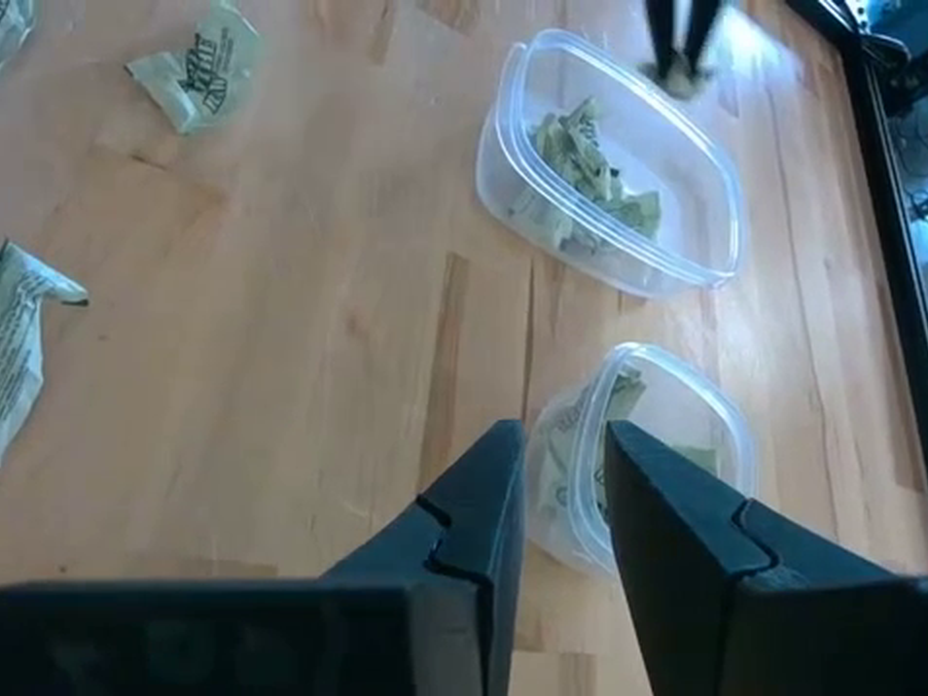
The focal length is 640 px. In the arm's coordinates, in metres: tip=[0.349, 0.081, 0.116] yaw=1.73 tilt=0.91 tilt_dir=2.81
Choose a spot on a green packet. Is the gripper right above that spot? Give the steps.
Green packet: at (195, 80)
Spot straight below the gripper: (348, 536)
Gap right in the picture ≈ -0.077 m
Gap up in the picture ≈ 0.150 m
Picture right, in the arm's axes = (cos(yaw), sin(yaw)) = (cos(1.73), sin(1.73)) = (-0.159, 0.987)
Picture up, in the arm's axes = (-sin(yaw), cos(yaw)) = (-0.987, -0.159)
Move = gap right × picture right + gap up × picture up = -0.077 × (-0.159, 0.987) + 0.150 × (-0.987, -0.159) = (-0.136, -0.100) m
Target = tip + move = (0.349, 0.081) + (-0.136, -0.100) = (0.213, -0.019) m
Distance to move = √((-0.136)² + (-0.100)²) = 0.169 m
Lined up (within 0.02 m)? 0.169 ≥ 0.02, so no
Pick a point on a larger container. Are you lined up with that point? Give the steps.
Larger container: at (670, 162)
Spot straight below the gripper: (348, 536)
Gap right in the picture ≈ 0.157 m
Gap up in the picture ≈ 0.214 m
Picture right, in the arm's axes = (cos(yaw), sin(yaw)) = (cos(1.73), sin(1.73)) = (-0.159, 0.987)
Picture up, in the arm's axes = (-sin(yaw), cos(yaw)) = (-0.987, -0.159)
Move = gap right × picture right + gap up × picture up = 0.157 × (-0.159, 0.987) + 0.214 × (-0.987, -0.159) = (-0.236, 0.121) m
Target = tip + move = (0.349, 0.081) + (-0.236, 0.121) = (0.113, 0.202) m
Distance to move = √((-0.236)² + 0.121²) = 0.265 m
Lined up (within 0.02 m)? 0.265 ≥ 0.02, so no
